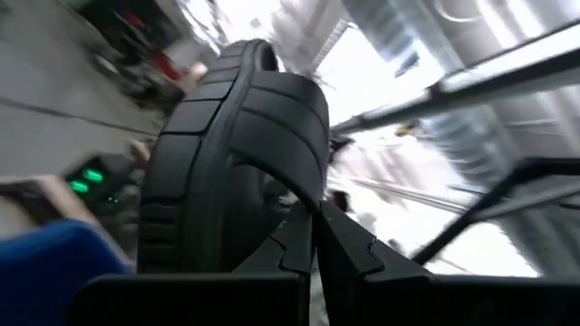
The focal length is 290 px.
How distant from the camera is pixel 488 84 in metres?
1.278

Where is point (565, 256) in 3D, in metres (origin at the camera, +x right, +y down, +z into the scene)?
(2.189, 0.730, 2.325)

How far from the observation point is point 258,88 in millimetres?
119

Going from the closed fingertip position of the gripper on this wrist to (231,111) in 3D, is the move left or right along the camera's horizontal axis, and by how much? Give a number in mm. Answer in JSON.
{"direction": "left", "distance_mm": 32}

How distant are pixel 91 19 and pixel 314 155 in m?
6.011

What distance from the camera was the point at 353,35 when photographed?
2967mm

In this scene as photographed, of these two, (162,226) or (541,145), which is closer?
(162,226)

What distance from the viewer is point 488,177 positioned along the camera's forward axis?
229.3 centimetres

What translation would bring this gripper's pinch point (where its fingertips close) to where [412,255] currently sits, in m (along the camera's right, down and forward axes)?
(0.291, 0.206, 0.617)

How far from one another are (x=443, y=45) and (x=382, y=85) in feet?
2.835

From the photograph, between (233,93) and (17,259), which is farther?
(17,259)

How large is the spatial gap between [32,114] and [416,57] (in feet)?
10.700

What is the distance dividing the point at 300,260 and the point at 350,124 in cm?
303.5

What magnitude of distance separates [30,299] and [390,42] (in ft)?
7.904

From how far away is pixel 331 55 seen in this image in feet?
11.850

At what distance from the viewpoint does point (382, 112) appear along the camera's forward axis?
2316 millimetres

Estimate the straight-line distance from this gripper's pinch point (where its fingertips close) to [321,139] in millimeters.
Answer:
32

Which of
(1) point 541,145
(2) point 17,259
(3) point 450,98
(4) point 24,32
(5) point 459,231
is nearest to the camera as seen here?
(2) point 17,259

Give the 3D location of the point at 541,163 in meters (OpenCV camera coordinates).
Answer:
(0.602, -0.005, 0.701)

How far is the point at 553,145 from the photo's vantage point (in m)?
2.035

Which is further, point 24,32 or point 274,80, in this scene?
point 24,32

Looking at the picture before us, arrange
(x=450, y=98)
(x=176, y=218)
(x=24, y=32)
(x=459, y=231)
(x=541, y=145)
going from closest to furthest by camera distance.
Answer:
(x=176, y=218) < (x=459, y=231) < (x=450, y=98) < (x=541, y=145) < (x=24, y=32)

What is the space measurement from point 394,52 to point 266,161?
2440 millimetres

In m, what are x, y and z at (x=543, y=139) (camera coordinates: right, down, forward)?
(1.797, -0.189, 2.076)

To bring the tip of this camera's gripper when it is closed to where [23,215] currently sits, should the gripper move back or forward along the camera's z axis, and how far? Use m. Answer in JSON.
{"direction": "forward", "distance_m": 0.494}

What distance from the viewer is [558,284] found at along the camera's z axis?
3.5 centimetres

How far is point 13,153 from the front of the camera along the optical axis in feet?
6.846
